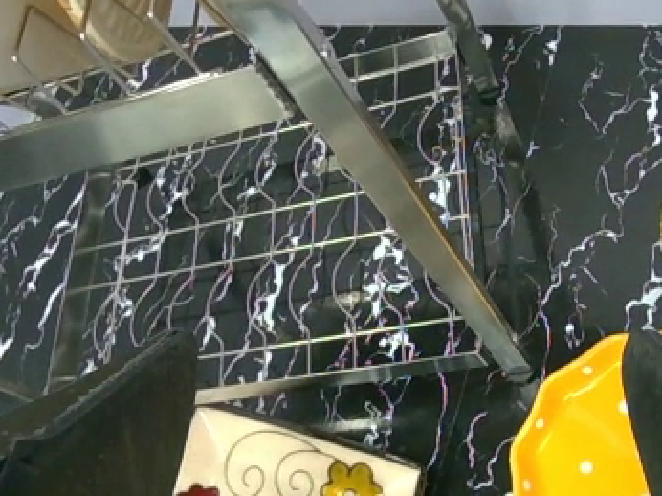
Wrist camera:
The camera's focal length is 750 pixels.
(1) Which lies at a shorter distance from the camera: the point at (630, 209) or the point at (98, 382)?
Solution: the point at (98, 382)
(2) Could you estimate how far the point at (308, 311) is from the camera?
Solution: about 0.646 metres
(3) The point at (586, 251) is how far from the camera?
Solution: about 0.560 metres
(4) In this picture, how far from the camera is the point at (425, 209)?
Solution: about 0.341 metres
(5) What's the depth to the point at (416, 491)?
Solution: about 0.520 metres
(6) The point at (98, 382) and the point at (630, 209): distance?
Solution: about 0.517 metres
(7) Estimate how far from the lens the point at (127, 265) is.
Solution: about 0.760 metres
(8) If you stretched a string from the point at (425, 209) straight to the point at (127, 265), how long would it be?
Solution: about 0.484 metres
